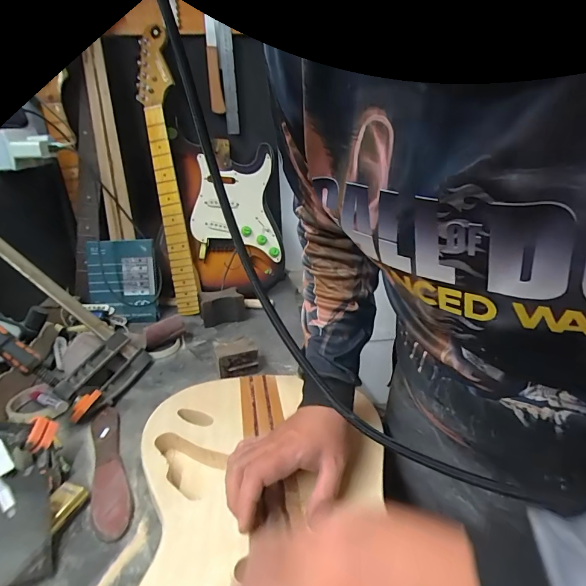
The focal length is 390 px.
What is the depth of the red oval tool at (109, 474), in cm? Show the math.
Opposite edges: (112, 407), (112, 542)
True span across the line of sight: about 17.4 cm
Span in the image = 542 - 407 = 135 px
Depth = focal length * true span / span in the image = 390 * 17.4 / 135 = 50.3 cm
